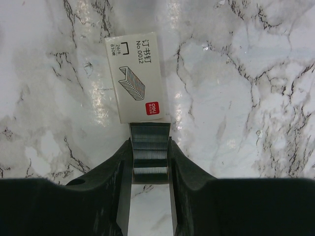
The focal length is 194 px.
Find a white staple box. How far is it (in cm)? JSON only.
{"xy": [136, 77], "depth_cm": 11.9}
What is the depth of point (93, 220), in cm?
5.8
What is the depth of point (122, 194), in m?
0.09
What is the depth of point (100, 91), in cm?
13.6
